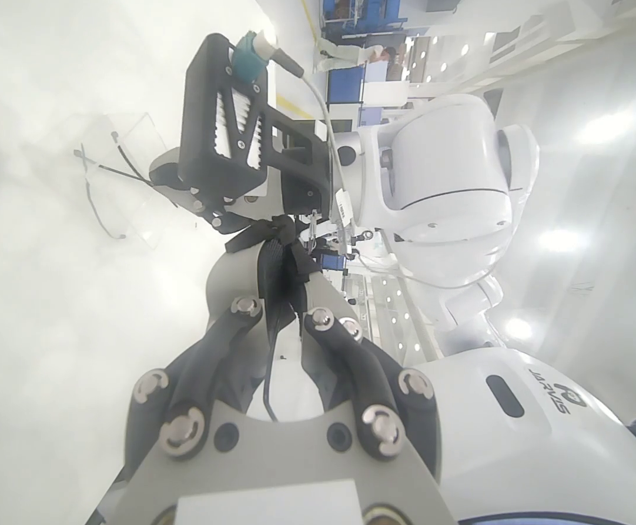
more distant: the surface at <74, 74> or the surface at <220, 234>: The surface at <220, 234>
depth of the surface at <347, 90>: 4.95m
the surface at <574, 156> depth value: 4.26m
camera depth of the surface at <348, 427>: 0.06m
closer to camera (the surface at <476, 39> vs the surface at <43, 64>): The surface at <43, 64>
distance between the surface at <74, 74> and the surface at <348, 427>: 0.31m
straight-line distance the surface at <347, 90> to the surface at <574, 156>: 3.71m
